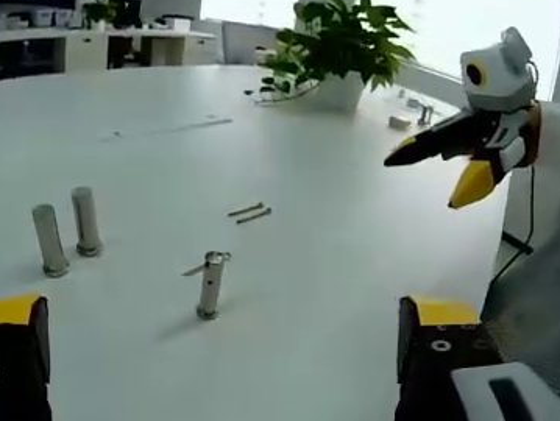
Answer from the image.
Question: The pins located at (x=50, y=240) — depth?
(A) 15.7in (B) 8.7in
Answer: B

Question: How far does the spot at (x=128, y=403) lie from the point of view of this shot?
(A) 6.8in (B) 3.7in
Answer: A

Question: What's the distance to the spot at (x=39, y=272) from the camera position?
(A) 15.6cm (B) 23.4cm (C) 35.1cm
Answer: B

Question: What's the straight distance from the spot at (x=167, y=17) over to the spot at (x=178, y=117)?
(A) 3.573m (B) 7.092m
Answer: A

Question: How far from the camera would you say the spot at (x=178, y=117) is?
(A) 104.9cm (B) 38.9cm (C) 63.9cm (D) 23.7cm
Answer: C

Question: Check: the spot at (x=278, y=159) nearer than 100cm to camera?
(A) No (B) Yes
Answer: B

